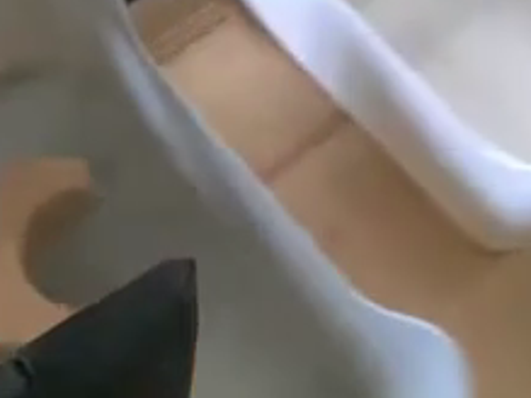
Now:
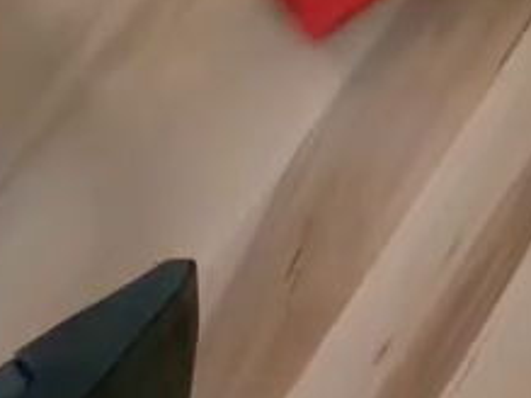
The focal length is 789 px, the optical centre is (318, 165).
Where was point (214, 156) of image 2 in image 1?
out of view
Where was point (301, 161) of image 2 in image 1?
out of view
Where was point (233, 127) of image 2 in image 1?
out of view
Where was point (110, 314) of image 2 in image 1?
on the gripper
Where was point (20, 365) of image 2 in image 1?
on the gripper
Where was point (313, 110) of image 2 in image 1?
out of view
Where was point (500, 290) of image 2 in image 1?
out of view
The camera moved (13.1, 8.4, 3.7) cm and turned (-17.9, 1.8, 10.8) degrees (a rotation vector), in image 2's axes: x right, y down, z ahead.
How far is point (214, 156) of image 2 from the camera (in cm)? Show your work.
In image 1: out of view, so can't triangulate
Depth ≈ 26.3 cm
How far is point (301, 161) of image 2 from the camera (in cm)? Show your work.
In image 1: out of view, so can't triangulate
Depth ≈ 26.9 cm
